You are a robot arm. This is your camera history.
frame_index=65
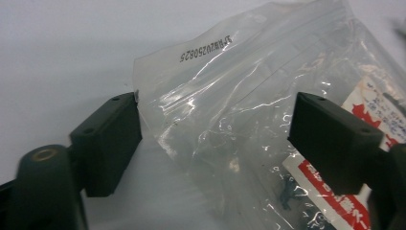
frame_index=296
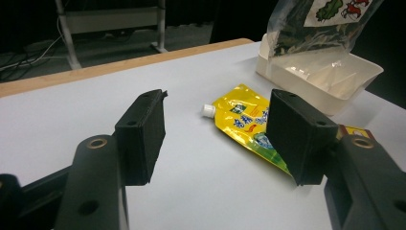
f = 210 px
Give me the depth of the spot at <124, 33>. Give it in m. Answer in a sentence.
In this image, the depth of the spot at <124, 33> is roughly 2.167 meters.

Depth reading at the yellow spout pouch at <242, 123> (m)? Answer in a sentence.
The scene depth at the yellow spout pouch at <242, 123> is 0.362 meters.

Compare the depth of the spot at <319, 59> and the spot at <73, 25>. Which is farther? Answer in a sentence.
Of the spot at <319, 59> and the spot at <73, 25>, the one with the larger depth is the spot at <73, 25>.

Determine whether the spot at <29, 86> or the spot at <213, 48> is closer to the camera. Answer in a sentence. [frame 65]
The nearer to the camera, of the spot at <29, 86> and the spot at <213, 48>, is the spot at <29, 86>.

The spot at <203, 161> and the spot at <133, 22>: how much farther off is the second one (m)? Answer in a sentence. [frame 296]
The extra depth of the spot at <133, 22> over the spot at <203, 161> is 1.453 meters.

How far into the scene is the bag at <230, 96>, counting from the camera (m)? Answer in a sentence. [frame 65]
The camera is separated from the bag at <230, 96> by 0.119 meters.

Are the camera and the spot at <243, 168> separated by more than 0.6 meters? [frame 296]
No.

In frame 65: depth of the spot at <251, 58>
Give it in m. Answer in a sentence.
The estimated depth of the spot at <251, 58> from the camera is 0.134 meters.

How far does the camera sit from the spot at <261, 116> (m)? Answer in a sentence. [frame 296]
Seen from the camera, the spot at <261, 116> lies at a depth of 0.383 meters.

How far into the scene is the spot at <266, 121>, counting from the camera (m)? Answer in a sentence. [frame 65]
From where the picture was taken, the spot at <266, 121> is about 0.121 meters away.

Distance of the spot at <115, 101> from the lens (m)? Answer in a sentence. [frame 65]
The distance between the lens and the spot at <115, 101> is 0.083 meters.

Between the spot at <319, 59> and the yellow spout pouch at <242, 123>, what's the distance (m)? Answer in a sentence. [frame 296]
The distance of the spot at <319, 59> from the yellow spout pouch at <242, 123> is about 0.164 meters.

